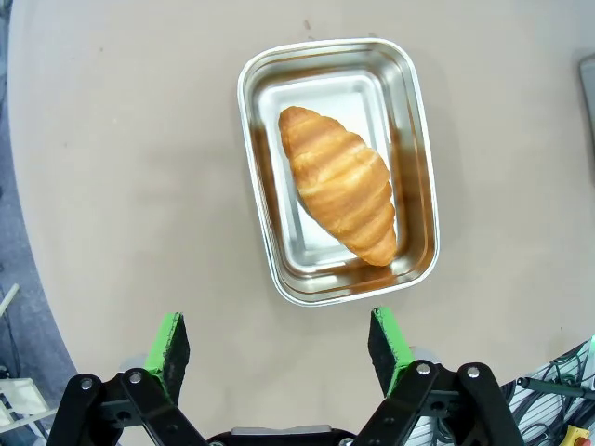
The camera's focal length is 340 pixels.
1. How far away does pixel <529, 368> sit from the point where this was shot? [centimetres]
34.5 cm
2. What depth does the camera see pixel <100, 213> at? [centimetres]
28.0 cm
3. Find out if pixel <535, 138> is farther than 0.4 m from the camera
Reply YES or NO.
NO
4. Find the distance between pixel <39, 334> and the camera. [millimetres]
1237 mm
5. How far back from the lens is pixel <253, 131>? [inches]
10.2 in
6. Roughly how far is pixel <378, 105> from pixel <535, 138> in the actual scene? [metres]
0.182 m
